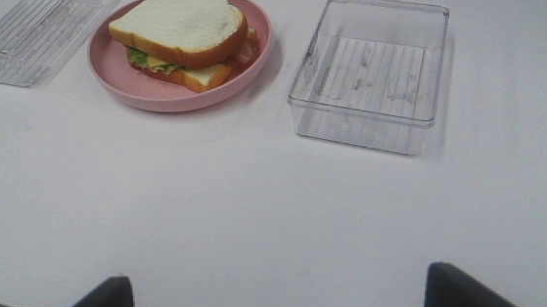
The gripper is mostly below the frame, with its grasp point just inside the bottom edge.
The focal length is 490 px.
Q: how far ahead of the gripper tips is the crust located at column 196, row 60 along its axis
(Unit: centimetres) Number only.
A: 40.5
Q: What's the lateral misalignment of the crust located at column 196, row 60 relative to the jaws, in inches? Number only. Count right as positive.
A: -2.7
